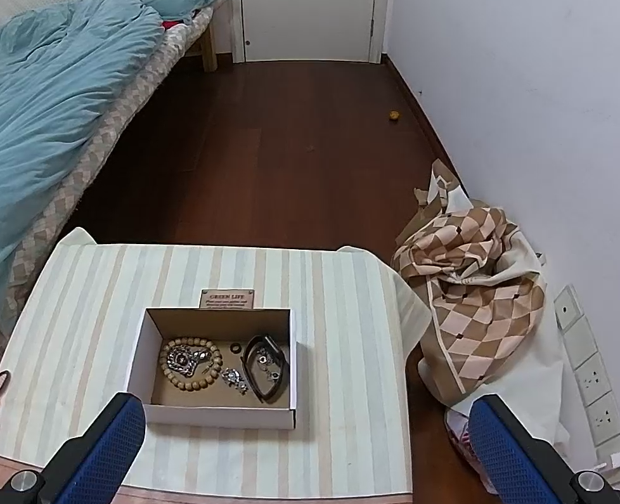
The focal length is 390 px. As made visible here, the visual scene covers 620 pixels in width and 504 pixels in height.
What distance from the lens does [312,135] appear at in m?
1.68

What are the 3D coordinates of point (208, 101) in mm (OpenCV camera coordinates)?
(-527, -801, 1917)

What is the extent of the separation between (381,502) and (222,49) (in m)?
2.54

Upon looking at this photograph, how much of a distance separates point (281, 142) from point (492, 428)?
64.36 inches

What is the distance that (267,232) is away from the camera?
126.9cm

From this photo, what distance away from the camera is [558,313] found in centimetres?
76.7

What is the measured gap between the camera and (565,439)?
63.0 centimetres

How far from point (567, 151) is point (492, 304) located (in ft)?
1.30

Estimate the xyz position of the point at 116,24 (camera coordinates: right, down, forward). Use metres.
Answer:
(-0.729, -0.890, 1.182)

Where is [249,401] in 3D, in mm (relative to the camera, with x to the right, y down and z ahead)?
(-71, 174, 430)

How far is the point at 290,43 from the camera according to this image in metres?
2.24

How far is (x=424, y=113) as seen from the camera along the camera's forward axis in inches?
67.40

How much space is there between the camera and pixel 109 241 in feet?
4.01

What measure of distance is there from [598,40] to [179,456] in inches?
39.76

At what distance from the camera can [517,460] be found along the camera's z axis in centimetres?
7.4

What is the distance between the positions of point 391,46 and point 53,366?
239.0 centimetres

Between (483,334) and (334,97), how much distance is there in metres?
1.55

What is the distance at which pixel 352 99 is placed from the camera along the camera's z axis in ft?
6.39

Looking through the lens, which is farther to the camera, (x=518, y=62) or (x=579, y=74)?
(x=518, y=62)

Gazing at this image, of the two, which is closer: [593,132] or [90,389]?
[90,389]

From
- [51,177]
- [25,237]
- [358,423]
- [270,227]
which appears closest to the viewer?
[358,423]

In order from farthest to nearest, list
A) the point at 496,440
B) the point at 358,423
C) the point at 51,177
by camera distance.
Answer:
the point at 51,177
the point at 358,423
the point at 496,440

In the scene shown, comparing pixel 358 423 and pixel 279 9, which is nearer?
pixel 358 423
